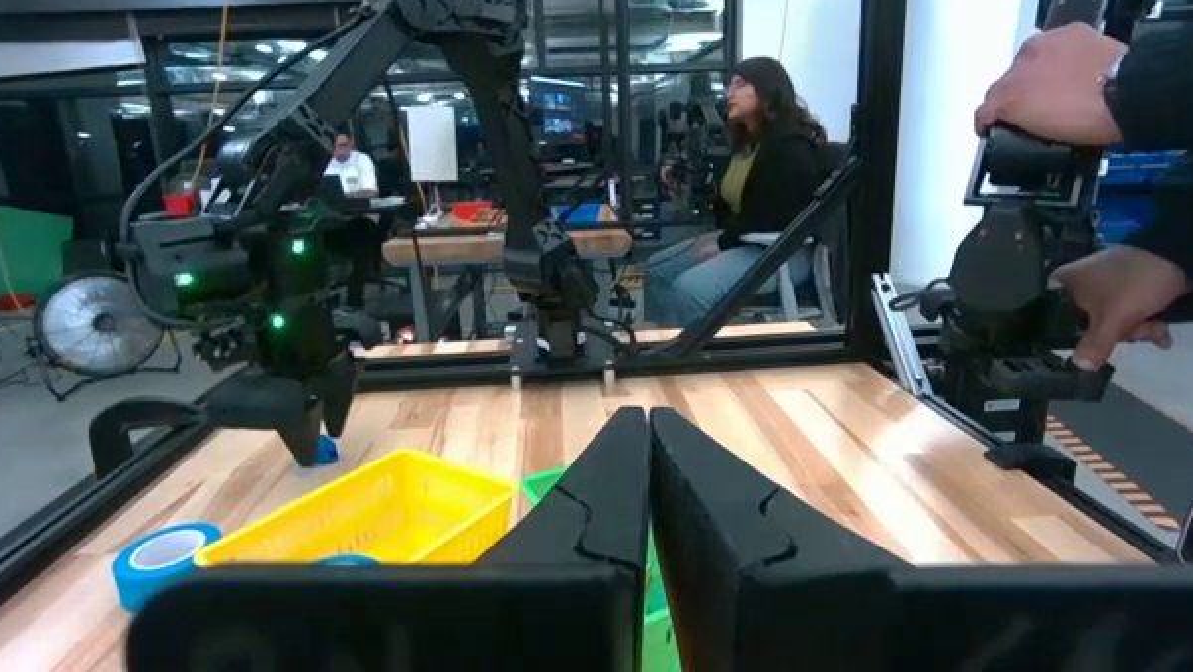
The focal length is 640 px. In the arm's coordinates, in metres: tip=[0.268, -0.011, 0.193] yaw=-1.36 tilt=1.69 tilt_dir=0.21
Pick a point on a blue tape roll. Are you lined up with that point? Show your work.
Blue tape roll: at (155, 562)
Where the gripper would land if it went straight down: below the image
Gap right in the image ~ -0.293 m
Gap up in the image ~ 0.249 m
Image right, in the arm's axes = (cos(yaw), sin(yaw)) = (cos(-1.36), sin(-1.36)) = (0.209, -0.978)
Image up, in the arm's axes = (-sin(yaw), cos(yaw)) = (0.978, 0.209)
Move = gap right * image right + gap up * image up = -0.293 * (0.209, -0.978) + 0.249 * (0.978, 0.209) = (0.182, 0.339) m
Target = tip + move = (0.268, -0.011) + (0.182, 0.339) = (0.450, 0.328) m
Distance to move = sqrt(0.182**2 + 0.339**2) = 0.385 m
Lined up (within 0.02 m)? 0.385 >= 0.02, so no
